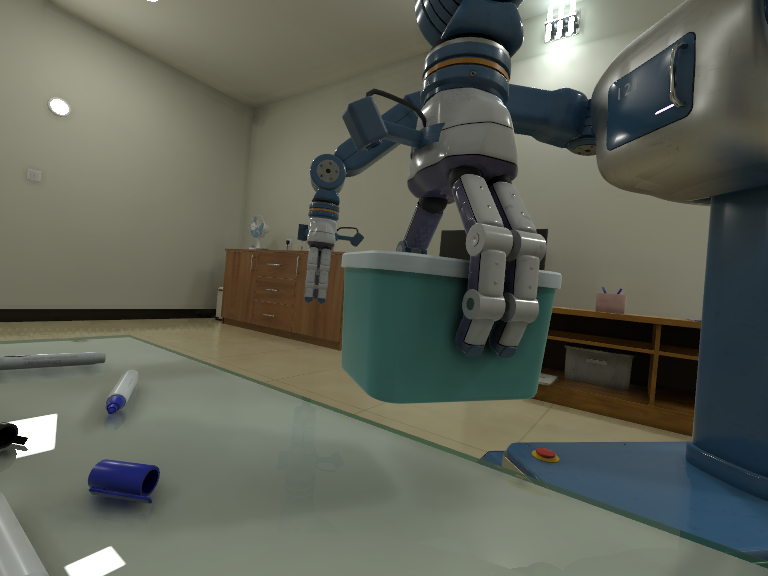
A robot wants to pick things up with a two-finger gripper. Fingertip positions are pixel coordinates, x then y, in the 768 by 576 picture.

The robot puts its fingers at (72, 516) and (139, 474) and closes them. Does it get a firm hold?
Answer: Yes

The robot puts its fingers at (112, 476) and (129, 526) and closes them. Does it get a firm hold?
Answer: No

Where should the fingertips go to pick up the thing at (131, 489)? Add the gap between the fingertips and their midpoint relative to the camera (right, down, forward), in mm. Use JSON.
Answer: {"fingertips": [[72, 491], [168, 506]], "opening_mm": 59, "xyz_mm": [-151, 120, 210]}

